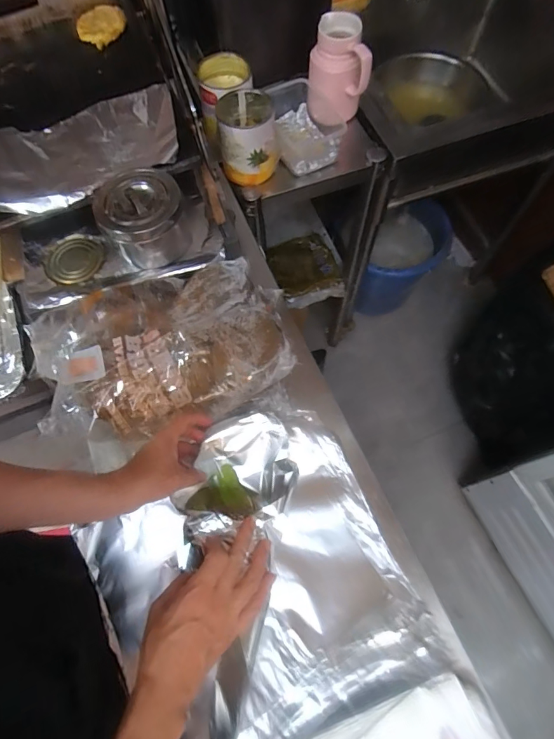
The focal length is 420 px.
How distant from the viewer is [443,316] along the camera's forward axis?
1499 mm

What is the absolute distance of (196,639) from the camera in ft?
1.249

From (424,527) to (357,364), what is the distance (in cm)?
54.5

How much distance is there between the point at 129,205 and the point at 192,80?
54.1cm

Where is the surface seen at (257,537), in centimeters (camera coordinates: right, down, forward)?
(-2.2, 18.6, 46.5)

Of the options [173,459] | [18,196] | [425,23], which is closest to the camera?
[173,459]

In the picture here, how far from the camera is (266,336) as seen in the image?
537mm

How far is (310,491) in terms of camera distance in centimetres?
55.6

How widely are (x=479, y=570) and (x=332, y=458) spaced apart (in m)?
0.923

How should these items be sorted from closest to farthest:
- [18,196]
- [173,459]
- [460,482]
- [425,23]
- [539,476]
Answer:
1. [173,459]
2. [18,196]
3. [539,476]
4. [425,23]
5. [460,482]

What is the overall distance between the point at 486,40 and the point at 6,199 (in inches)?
45.82

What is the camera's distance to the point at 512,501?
3.351 ft

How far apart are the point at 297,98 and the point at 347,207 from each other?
0.543m

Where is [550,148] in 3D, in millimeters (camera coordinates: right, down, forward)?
(613, -497, 973)

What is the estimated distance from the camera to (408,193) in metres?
0.980

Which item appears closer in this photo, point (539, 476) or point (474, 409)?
point (539, 476)

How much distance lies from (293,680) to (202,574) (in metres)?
0.187

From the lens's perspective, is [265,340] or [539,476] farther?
[539,476]

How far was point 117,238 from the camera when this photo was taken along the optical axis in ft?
1.820

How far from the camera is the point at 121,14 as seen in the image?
2.374 feet

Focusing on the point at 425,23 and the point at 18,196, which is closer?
the point at 18,196

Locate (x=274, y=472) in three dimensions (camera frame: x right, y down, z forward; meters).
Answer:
(-0.003, 0.130, 0.530)

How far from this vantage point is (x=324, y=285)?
1114 mm
